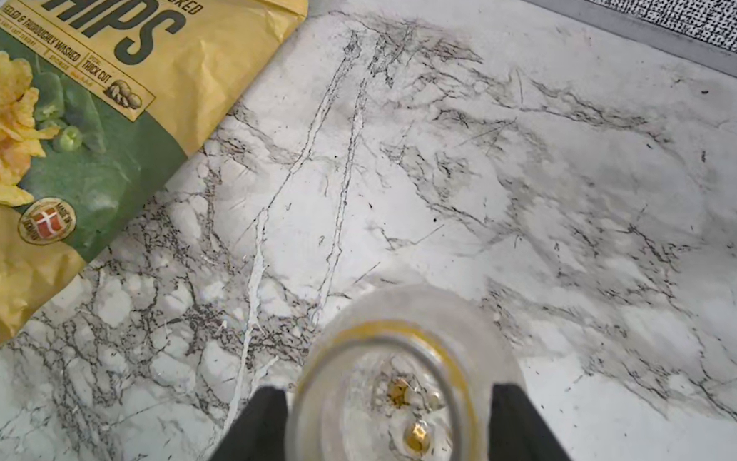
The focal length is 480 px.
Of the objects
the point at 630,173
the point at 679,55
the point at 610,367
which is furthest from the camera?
the point at 679,55

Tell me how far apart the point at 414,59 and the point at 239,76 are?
5.23 inches

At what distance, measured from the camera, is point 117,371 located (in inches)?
13.09

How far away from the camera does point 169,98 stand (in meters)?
0.32

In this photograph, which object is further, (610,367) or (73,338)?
(73,338)

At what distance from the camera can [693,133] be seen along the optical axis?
310mm

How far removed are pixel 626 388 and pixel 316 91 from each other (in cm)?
27.5

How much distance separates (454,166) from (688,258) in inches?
6.08

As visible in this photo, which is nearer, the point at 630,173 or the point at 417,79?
the point at 630,173

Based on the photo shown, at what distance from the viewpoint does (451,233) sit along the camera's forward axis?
0.32 m

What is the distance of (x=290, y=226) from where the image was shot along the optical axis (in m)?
0.34

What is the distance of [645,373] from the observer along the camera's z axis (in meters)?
0.28

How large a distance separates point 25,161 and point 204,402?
17.4 cm

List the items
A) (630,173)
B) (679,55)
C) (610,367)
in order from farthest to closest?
(679,55)
(630,173)
(610,367)

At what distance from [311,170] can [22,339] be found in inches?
8.53

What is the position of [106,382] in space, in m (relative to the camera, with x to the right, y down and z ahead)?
(-0.164, 0.085, 0.331)

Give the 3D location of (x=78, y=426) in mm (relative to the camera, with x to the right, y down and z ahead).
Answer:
(-177, 108, 327)

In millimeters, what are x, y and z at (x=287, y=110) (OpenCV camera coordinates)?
(-61, -88, 363)

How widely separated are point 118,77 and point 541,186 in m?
0.29

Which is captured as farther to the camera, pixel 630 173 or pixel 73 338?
pixel 73 338

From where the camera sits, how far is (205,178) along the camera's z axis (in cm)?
35.9

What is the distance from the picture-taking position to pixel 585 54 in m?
0.34

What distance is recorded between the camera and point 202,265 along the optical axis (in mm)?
341
